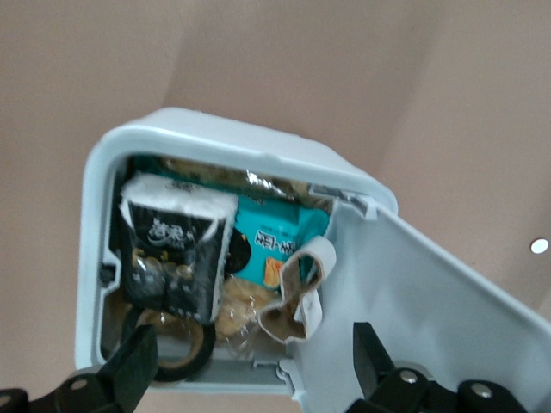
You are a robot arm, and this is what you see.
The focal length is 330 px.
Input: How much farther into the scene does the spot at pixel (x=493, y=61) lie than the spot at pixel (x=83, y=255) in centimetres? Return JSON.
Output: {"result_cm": 11.0}
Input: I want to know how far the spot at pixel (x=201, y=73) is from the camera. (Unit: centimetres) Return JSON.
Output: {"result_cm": 24.0}
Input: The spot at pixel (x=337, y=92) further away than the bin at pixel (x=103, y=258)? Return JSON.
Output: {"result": true}
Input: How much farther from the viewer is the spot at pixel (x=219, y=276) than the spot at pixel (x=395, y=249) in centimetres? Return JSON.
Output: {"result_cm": 2.8}
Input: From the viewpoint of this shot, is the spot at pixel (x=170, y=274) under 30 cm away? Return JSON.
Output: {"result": true}
